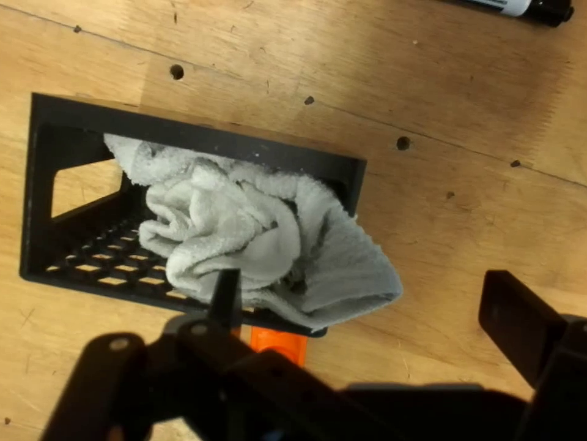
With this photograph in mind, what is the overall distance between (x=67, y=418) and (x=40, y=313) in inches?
11.52

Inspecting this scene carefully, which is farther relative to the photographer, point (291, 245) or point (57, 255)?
point (57, 255)

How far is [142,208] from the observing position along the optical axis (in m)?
0.298

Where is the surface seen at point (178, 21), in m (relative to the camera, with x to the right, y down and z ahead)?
(-0.075, -0.129, 0.289)

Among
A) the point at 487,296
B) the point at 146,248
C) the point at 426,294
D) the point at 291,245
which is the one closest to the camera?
the point at 487,296

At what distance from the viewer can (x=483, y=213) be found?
31.8 centimetres

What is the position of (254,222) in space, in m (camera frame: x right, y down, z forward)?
(-0.017, 0.001, 0.196)

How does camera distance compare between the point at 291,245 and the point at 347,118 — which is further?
the point at 347,118

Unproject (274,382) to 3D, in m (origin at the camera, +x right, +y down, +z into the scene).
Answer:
(-0.004, 0.032, 0.088)

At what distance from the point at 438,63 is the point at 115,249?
9.06 inches

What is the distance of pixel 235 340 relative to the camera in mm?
110

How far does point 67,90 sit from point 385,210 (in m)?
0.232

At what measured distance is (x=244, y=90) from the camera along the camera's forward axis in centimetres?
29.8

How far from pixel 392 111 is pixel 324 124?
0.150ft

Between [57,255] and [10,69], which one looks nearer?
[57,255]

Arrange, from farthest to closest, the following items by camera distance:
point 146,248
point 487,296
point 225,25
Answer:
1. point 225,25
2. point 146,248
3. point 487,296

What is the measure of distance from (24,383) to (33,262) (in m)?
0.216

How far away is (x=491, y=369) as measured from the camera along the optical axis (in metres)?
0.345

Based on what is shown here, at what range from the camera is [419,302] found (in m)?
0.333

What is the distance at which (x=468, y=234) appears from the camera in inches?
12.65

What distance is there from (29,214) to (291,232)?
0.350ft

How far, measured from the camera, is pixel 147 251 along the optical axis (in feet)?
0.781

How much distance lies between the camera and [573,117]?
0.997ft
